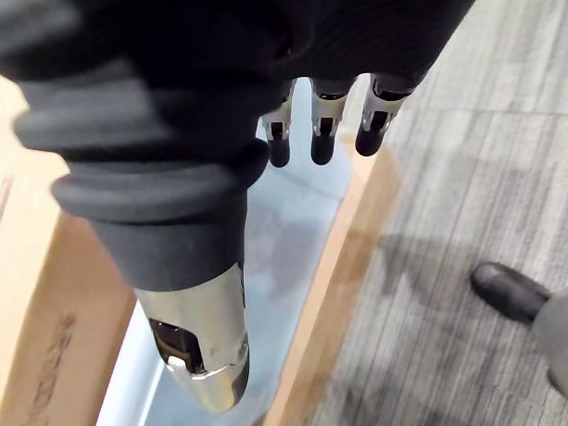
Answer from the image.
The camera's distance to the point at [372, 280] is greater than its distance to the point at [240, 280] by 52.8 centimeters.
The camera's distance to the point at [314, 256] is greater than its distance to the point at [180, 377] by 37.9 centimeters.
The camera's distance to the wooden board at [328, 297] is greater than its distance to the point at [58, 280] by 33.7 centimeters.
The camera's distance to the point at [549, 166] is greater than its distance to the point at [100, 47] by 45.4 centimeters.
In the real scene, the point at [180, 377] and the wooden board at [328, 297] are separated by 44.7 centimeters, point to point.
